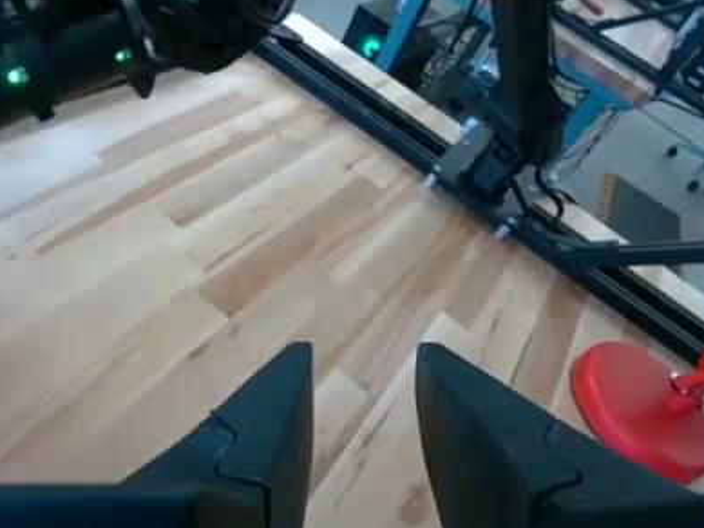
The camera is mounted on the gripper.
The extra depth of pixel (395,310) over pixel (149,2) is 9.6 in.
The camera sees pixel (80,250) at a depth of 17.7 in.
Between pixel (149,2) and pixel (361,292), the distance is 12.5 in.
From the lens, pixel (113,71) is about 13.1 in away.
A straight line from pixel (2,94) to pixel (337,362) would be 12.0 in long.
